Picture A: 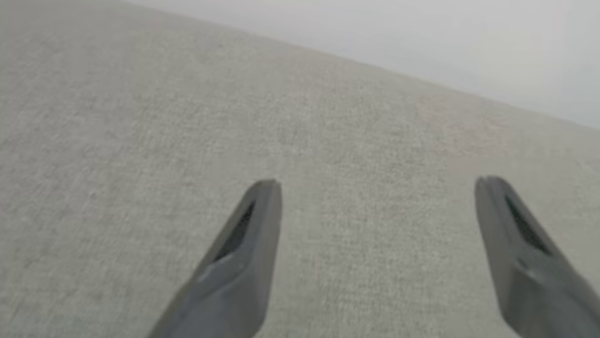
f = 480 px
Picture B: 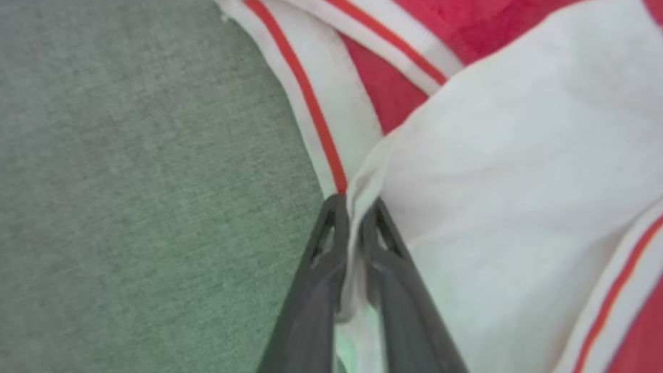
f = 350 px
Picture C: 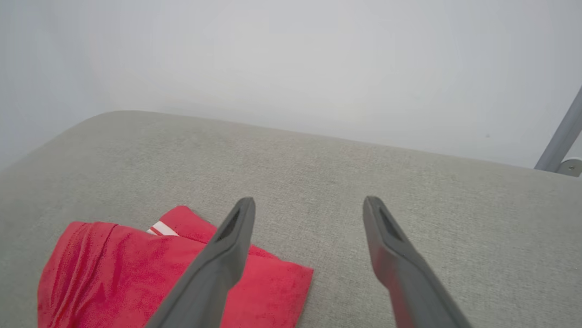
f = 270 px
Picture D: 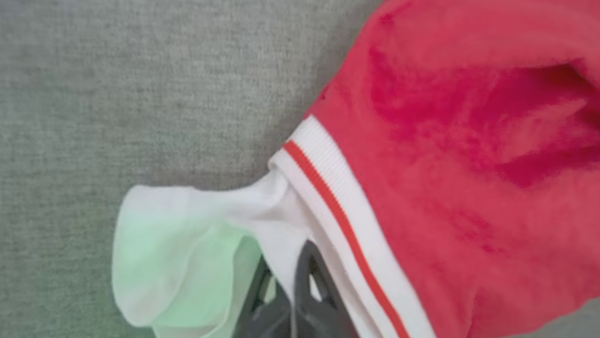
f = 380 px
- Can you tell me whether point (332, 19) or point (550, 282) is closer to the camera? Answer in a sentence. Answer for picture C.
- Of point (332, 19) and point (550, 282), the shallower in depth is point (550, 282).
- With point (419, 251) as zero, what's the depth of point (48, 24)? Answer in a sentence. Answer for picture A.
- The depth of point (48, 24) minus the depth of point (419, 251) comes out to 9.7 cm.
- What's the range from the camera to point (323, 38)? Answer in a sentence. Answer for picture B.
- The estimated depth of point (323, 38) from the camera is 9.9 cm.
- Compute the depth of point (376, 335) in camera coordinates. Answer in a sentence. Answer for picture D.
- The estimated depth of point (376, 335) from the camera is 10.9 cm.
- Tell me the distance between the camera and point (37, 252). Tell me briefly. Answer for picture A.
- The picture puts point (37, 252) at a depth of 19.0 cm.
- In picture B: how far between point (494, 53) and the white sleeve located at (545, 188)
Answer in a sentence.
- The distance separating point (494, 53) and the white sleeve located at (545, 188) is roughly 4.4 cm.
